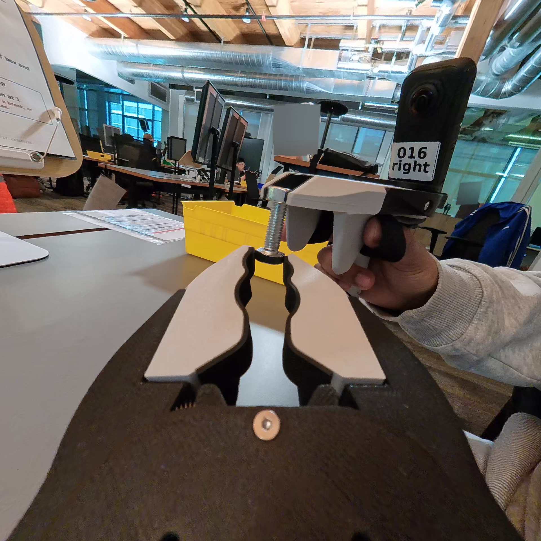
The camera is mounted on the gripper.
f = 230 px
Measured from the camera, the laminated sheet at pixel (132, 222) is 2.0 feet away.
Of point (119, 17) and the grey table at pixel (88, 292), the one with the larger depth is point (119, 17).
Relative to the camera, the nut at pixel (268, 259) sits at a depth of 0.4 feet.
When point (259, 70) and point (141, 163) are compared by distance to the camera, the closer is point (141, 163).
